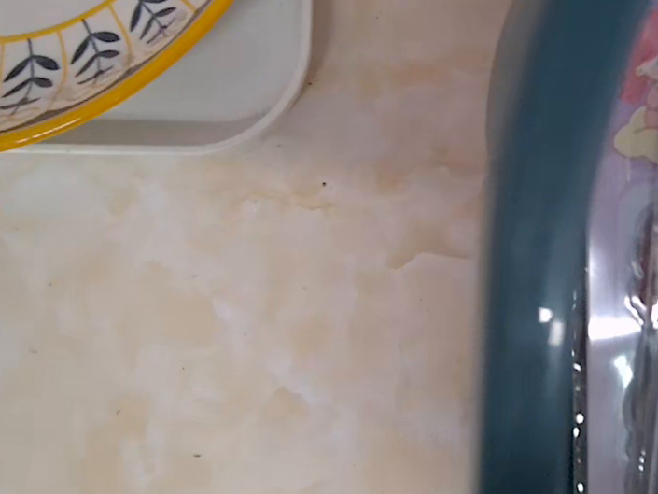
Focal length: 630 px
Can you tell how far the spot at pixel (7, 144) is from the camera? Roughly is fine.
0.19 m
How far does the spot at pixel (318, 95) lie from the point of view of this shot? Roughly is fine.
0.21 m
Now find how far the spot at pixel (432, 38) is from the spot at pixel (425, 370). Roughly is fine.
0.10 m
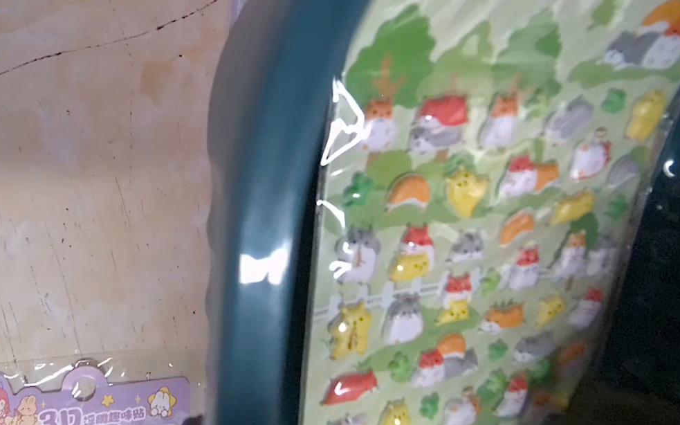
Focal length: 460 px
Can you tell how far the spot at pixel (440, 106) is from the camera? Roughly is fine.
0.10 m
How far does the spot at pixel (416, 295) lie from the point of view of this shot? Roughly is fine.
0.11 m
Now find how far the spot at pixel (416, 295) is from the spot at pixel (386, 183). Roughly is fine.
0.03 m
